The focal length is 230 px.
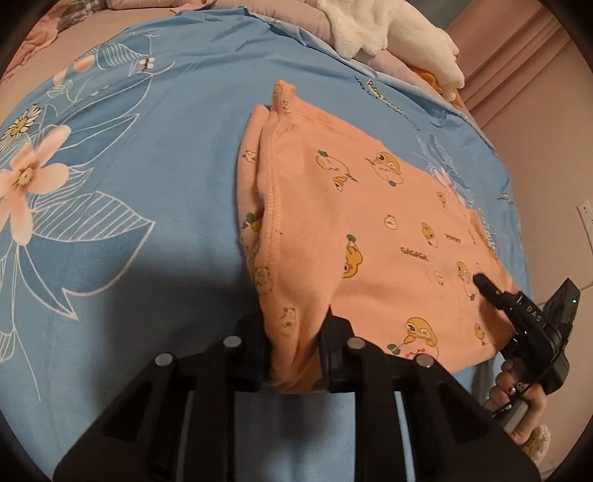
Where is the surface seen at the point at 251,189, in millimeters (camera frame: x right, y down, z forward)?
(-27, -31, 128)

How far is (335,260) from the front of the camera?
0.11 meters

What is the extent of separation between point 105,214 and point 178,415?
10.7 cm

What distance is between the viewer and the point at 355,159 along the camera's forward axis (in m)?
0.19

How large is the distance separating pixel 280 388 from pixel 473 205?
45.4 cm

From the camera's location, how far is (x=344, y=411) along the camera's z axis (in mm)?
104

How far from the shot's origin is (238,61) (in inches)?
7.65

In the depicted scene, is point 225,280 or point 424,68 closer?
point 225,280

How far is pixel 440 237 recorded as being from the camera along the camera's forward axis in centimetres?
19.9

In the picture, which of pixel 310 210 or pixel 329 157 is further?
pixel 329 157

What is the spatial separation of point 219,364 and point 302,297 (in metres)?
0.04

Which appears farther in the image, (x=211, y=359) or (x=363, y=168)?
(x=363, y=168)

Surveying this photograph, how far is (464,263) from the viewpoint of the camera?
0.20 metres

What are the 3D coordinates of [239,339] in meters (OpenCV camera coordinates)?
(-0.022, 0.036, 0.078)

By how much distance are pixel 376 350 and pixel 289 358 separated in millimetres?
35

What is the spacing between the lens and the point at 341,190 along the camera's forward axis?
0.524 ft

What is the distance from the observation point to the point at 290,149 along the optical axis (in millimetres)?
147

